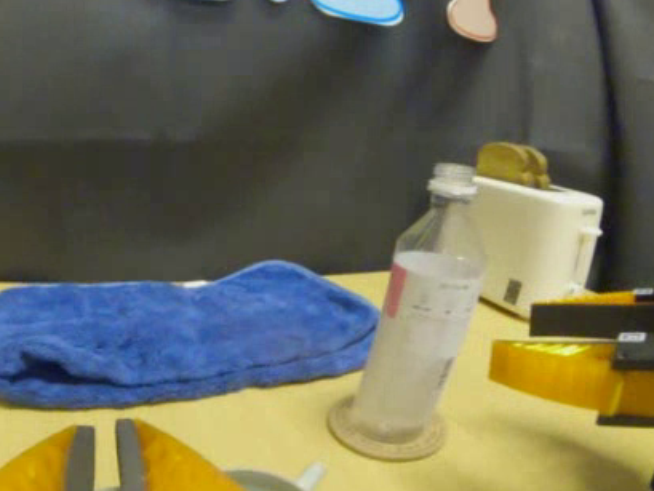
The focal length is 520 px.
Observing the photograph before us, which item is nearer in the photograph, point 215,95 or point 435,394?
point 435,394

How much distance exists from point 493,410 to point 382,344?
0.169m

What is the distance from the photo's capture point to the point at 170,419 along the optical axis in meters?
0.349

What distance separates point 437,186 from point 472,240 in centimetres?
4.6

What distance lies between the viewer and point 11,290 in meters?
0.423

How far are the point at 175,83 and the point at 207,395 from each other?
0.393 meters

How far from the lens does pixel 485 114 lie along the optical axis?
0.836 meters

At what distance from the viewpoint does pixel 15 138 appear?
459 mm

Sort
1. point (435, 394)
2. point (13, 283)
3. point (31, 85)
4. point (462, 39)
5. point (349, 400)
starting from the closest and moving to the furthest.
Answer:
point (435, 394), point (349, 400), point (31, 85), point (13, 283), point (462, 39)

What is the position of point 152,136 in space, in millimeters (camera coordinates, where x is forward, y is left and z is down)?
(550, 196, -143)

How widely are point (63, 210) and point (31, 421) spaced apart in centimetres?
30.8

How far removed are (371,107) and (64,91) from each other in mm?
420

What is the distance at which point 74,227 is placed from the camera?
531 millimetres

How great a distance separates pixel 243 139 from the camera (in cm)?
61.7

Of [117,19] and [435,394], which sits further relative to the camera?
[117,19]

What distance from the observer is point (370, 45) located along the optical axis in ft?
2.239

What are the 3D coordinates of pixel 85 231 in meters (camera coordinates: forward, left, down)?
(0.540, 0.276, -0.017)

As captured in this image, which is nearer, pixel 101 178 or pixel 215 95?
pixel 101 178

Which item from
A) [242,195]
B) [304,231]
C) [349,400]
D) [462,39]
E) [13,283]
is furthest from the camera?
[462,39]

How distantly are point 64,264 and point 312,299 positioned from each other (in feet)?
0.956

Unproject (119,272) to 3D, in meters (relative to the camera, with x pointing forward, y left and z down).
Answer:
(0.580, 0.249, 0.040)

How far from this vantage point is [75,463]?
0.102 meters

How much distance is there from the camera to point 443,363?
34.3cm
